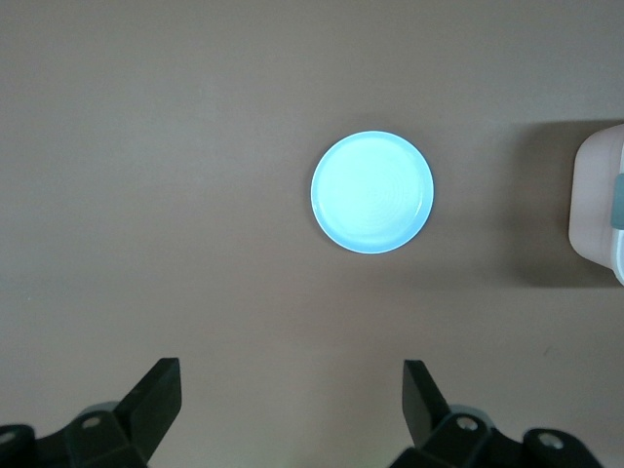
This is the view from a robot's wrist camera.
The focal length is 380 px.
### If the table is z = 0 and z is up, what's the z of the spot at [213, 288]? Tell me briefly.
Relative to the table, the height of the spot at [213, 288] is 0.0 centimeters.

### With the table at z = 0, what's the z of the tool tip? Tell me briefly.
The tool tip's height over the table is 44.6 centimeters.

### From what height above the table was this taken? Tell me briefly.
The lens's height over the table is 59.7 centimeters.

